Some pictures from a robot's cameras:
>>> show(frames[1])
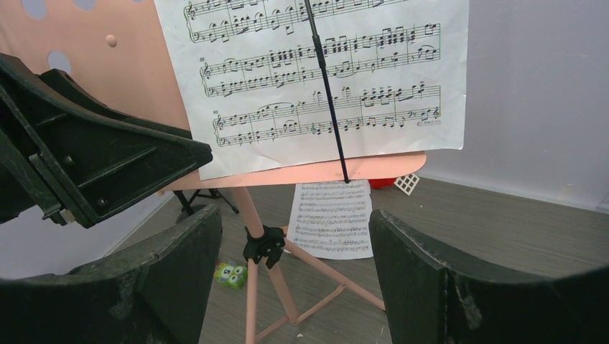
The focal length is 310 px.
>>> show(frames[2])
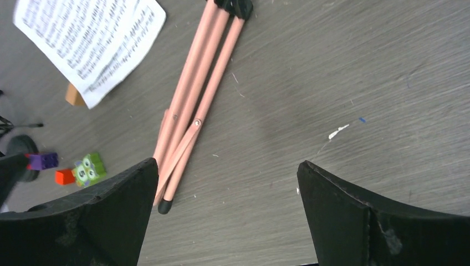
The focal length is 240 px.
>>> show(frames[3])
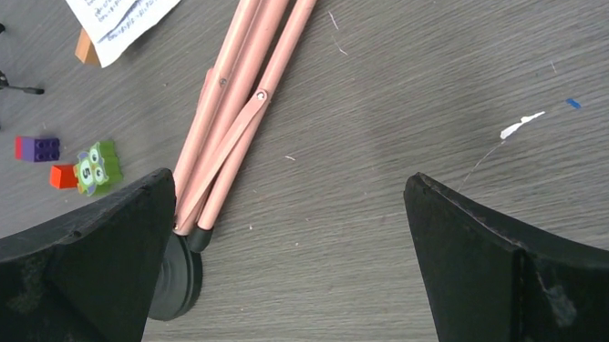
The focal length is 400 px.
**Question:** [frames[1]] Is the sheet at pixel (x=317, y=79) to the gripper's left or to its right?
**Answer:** right

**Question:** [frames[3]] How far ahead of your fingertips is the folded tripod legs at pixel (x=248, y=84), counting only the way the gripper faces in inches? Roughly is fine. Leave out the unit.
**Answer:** 6

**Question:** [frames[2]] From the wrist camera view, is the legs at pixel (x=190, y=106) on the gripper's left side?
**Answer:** Yep

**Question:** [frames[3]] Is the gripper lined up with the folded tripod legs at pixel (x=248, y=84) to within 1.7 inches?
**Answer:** Nope

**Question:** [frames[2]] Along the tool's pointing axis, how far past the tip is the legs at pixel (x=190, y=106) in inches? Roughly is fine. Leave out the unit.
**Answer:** 6

